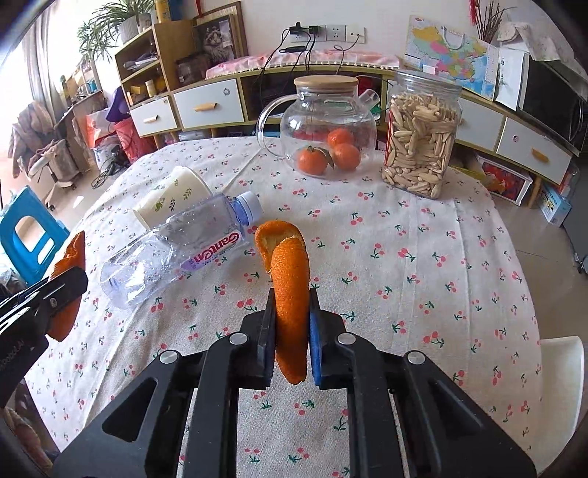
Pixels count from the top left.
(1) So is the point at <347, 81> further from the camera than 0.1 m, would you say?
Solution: yes
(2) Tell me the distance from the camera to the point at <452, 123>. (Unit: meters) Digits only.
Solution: 0.178
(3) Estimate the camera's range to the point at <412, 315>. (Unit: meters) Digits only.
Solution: 0.162
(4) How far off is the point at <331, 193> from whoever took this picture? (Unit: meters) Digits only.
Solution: 0.271
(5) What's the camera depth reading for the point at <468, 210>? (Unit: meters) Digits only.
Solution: 0.231
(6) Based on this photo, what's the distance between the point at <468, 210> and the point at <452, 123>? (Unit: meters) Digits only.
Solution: 0.118
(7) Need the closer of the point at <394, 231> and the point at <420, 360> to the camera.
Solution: point at <420, 360>
